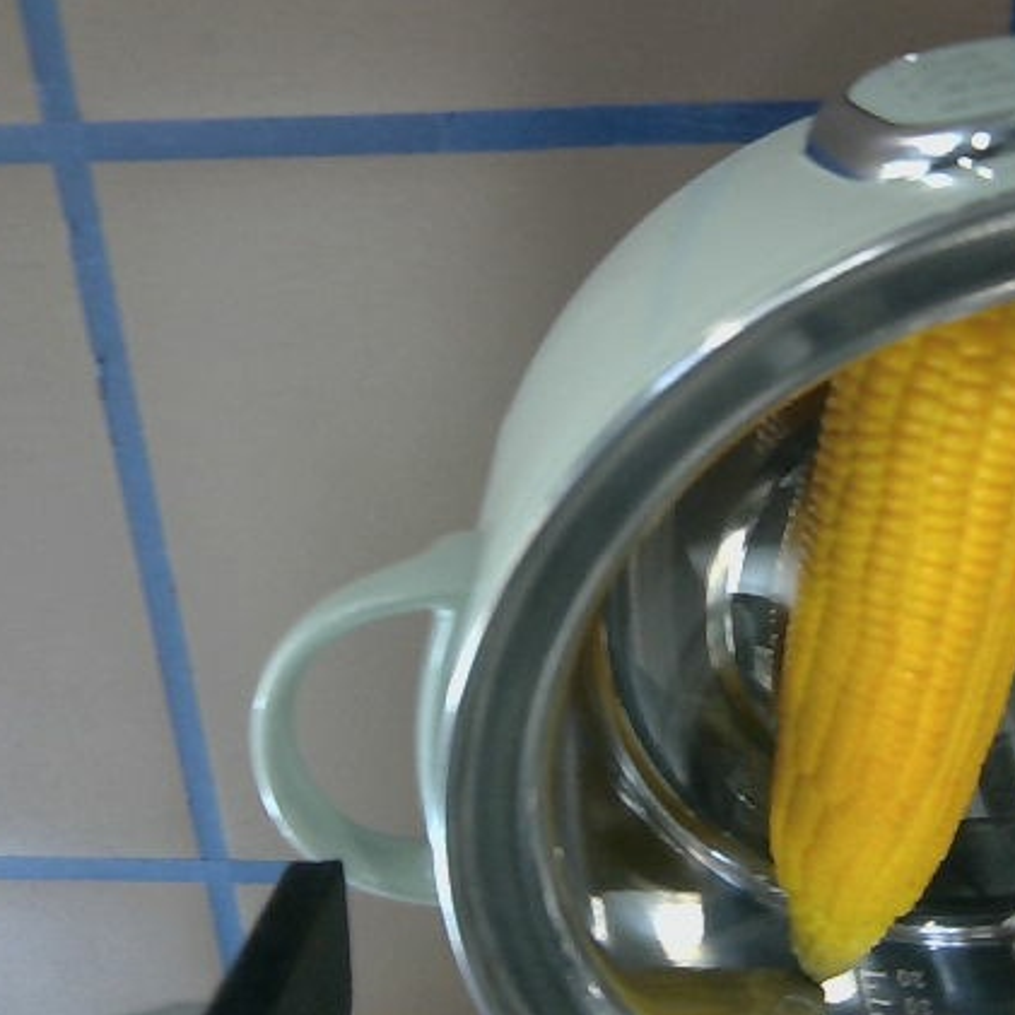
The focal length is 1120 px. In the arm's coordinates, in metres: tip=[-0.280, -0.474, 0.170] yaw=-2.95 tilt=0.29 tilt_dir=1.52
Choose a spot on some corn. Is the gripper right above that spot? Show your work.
Corn: at (958, 430)
Spot straight below the gripper: (676, 552)
Error right in the picture ≈ 0.051 m
Error up in the picture ≈ 0.045 m
Picture right, in the arm's axes = (cos(yaw), sin(yaw)) = (cos(-2.95), sin(-2.95)) = (-0.982, -0.190)
Picture up, in the arm's axes = (-sin(yaw), cos(yaw)) = (0.190, -0.982)
Move = error right × picture right + error up × picture up = 0.051 × (-0.982, -0.190) + 0.045 × (0.190, -0.982) = (-0.042, -0.054) m
Goal = tip + move = (-0.280, -0.474) + (-0.042, -0.054) = (-0.322, -0.528) m
Distance to move = √((-0.042)² + (-0.054)²) = 0.068 m
Lined up (within 0.02 m)? 0.068 ≥ 0.02, so no
